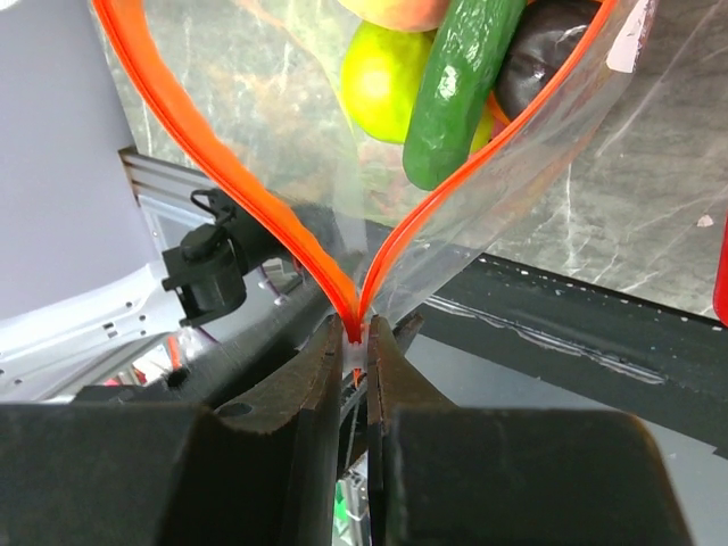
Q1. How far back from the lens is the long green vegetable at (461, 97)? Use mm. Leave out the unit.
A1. 178

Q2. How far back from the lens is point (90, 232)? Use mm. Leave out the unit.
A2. 666

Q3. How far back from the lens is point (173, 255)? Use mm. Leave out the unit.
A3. 451

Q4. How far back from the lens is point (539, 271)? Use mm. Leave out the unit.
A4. 382

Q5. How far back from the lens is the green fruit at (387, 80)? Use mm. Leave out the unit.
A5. 210

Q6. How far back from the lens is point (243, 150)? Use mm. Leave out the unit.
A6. 511

